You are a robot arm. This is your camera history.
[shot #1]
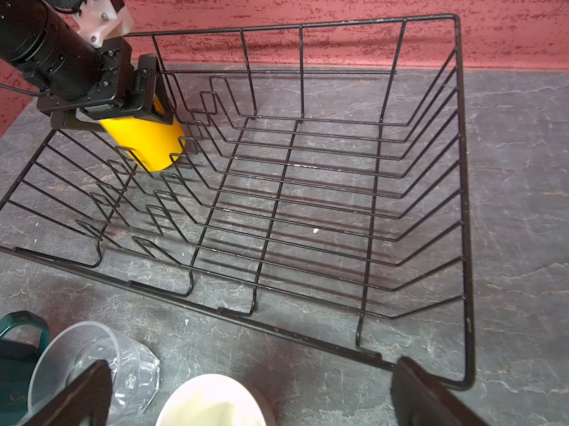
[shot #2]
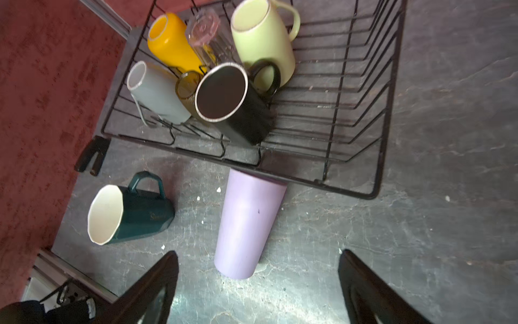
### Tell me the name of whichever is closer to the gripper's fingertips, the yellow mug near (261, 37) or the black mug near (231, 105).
black mug

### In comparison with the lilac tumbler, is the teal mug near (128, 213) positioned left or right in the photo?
left

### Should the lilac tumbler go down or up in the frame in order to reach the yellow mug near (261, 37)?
up

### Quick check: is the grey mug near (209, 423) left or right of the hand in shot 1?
left

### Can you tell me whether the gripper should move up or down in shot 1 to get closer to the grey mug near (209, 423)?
down

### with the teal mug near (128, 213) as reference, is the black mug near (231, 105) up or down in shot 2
up

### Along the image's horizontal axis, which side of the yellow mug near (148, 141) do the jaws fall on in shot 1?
right

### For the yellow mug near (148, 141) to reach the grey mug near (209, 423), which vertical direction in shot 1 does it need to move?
down

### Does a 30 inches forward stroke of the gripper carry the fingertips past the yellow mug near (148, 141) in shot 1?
Yes.

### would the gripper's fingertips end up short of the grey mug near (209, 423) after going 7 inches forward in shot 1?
No.

